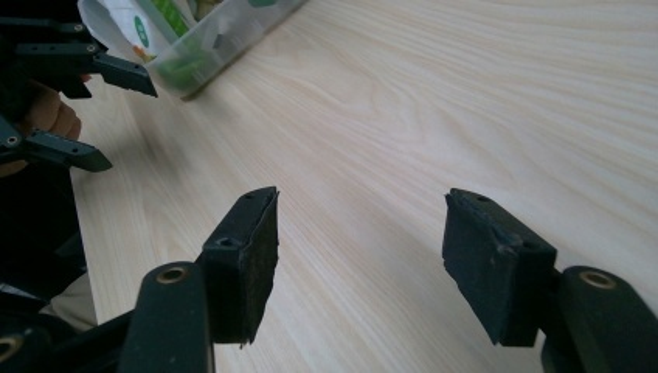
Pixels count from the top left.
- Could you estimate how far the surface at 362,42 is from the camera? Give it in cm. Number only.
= 27.2
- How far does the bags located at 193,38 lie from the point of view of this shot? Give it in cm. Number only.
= 29.8
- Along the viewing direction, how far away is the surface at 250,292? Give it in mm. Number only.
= 72
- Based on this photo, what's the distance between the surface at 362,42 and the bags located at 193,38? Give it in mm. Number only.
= 151
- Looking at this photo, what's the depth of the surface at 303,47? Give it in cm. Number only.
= 30.4
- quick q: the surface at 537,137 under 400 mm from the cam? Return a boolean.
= true
